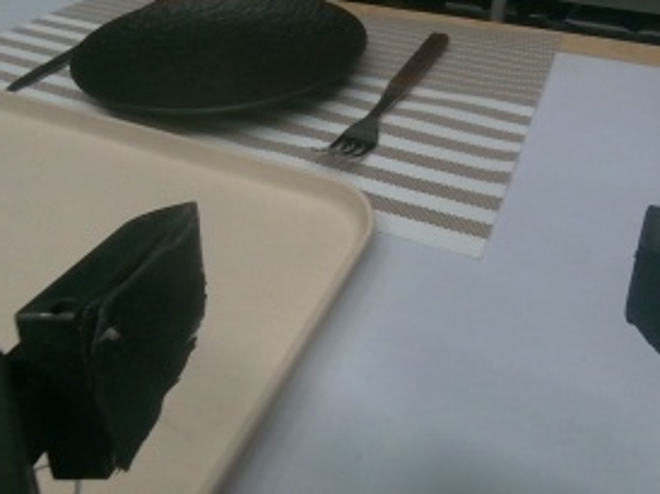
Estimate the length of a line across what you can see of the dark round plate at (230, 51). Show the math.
True size ≈ 20.3 cm
Edge pixels: (70, 69), (365, 36)
Size in the image = sqrt((365 - 70)^2 + (69 - 36)^2) = 297 px
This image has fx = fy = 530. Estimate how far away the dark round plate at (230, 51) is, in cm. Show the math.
Depth = focal length * true size / size in the image = 530 * 20.3 / 297 = 36.2 cm
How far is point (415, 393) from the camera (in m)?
0.188
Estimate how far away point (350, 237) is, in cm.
24.8
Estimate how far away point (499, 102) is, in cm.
35.0
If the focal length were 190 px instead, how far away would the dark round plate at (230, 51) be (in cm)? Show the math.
Depth = focal length * true size / size in the image = 190 * 20.3 / 297 = 13.0 cm
